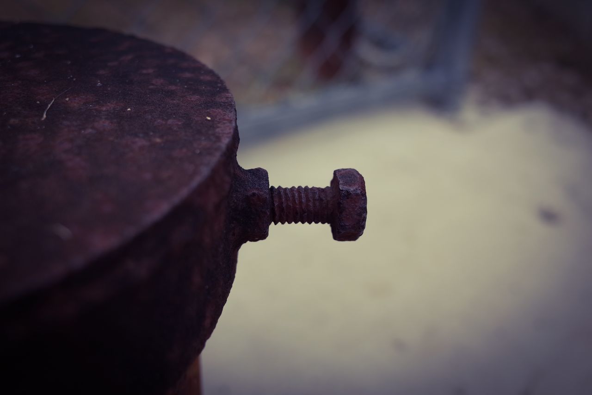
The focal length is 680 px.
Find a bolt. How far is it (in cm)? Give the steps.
Position in the image: (325, 205)
Edge pixels: (270, 205), (365, 204)
Span in the image = √((365 − 270)² + (205 − 204)²) = 95 px
Real span ≈ 2.6 cm
Distance = focal length × real span ÷ span in the image = 680 × 2.6 ÷ 95 = 18.6 cm
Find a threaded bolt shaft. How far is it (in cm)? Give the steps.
Position in the image: (300, 204)
Edge pixels: (270, 204), (333, 204)
Span in the image = 333 − 270 = 63 px
Real span ≈ 1.7 cm
Distance = focal length × real span ÷ span in the image = 680 × 1.7 ÷ 63 = 18.3 cm
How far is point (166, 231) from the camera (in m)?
0.143
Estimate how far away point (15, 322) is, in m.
0.128
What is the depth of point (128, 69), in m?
0.192
